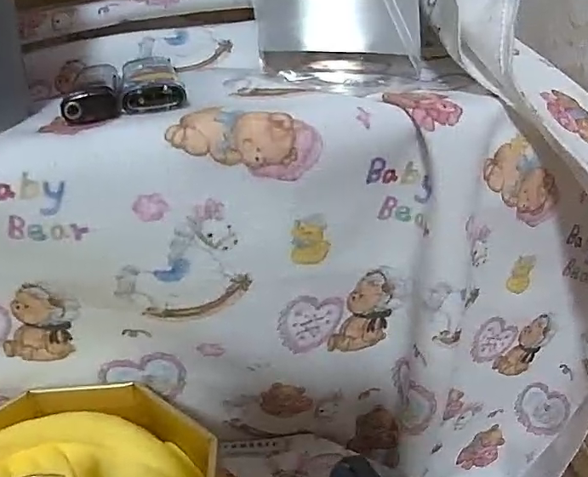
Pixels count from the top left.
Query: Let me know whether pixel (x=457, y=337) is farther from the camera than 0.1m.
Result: yes
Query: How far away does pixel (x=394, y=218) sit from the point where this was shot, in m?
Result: 0.194
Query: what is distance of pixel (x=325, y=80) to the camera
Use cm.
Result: 20.0
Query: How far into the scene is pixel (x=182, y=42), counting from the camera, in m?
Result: 0.246
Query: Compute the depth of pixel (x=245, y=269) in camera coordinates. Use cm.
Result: 17.8
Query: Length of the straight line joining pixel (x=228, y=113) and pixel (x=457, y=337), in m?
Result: 0.117
